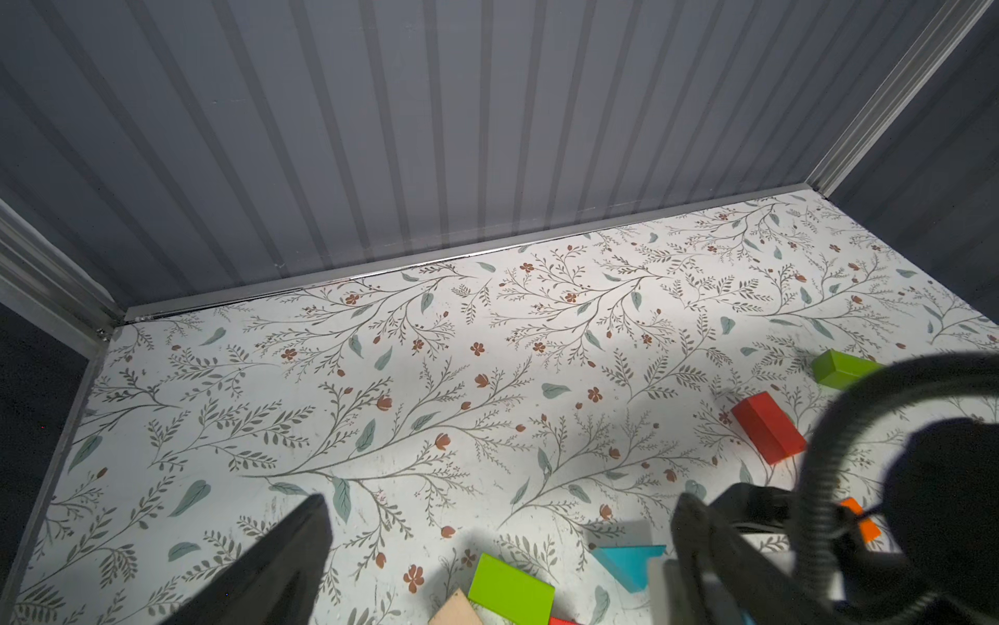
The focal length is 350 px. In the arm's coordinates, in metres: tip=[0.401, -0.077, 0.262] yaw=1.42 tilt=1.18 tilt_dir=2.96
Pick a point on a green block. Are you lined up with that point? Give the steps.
Green block: at (504, 591)
Spot straight below the gripper: (483, 587)
Error right in the picture: about 0.016 m
Error up in the picture: about -0.002 m
Picture right, in the arm's axes = (cos(yaw), sin(yaw)) = (cos(1.42), sin(1.42)) = (0.150, 0.989)
Picture up, in the arm's axes = (-sin(yaw), cos(yaw)) = (-0.989, 0.150)
Move = error right * picture right + error up * picture up = 0.016 * (0.150, 0.989) + (-0.002) * (-0.989, 0.150) = (0.004, 0.016) m
Goal = tip + move = (0.401, -0.077) + (0.004, 0.016) = (0.405, -0.061) m
Distance to move = sqrt(0.004^2 + 0.016^2) = 0.016 m
Lined up (within 0.02 m)? 0.016 < 0.02, so yes
